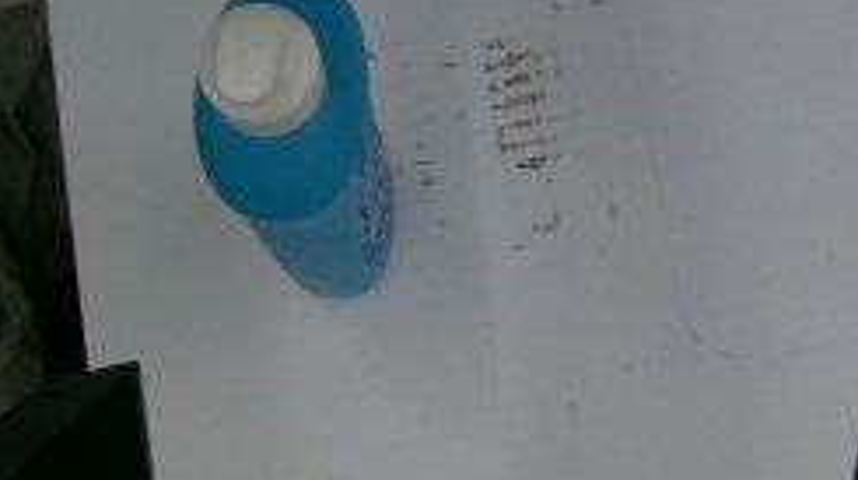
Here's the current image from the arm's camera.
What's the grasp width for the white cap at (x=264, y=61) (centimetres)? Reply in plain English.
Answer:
The real width of the white cap at (x=264, y=61) is roughly 3.1 centimetres.
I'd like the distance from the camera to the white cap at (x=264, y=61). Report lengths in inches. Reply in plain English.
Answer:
From the lens, the white cap at (x=264, y=61) is about 7.6 inches away.
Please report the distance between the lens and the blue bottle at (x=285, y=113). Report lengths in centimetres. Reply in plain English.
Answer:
The camera is separated from the blue bottle at (x=285, y=113) by 20.4 centimetres.
